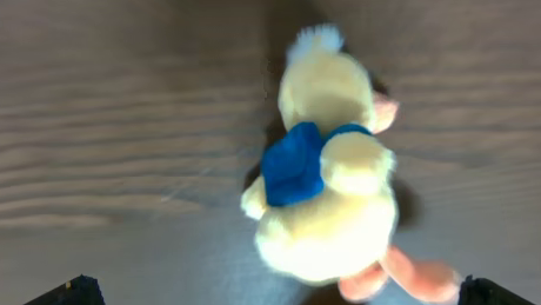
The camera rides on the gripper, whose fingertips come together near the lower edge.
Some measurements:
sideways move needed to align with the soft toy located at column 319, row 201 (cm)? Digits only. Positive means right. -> 2.0
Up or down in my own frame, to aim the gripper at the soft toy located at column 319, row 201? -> down
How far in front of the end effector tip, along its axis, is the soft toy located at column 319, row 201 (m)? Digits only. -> 0.081
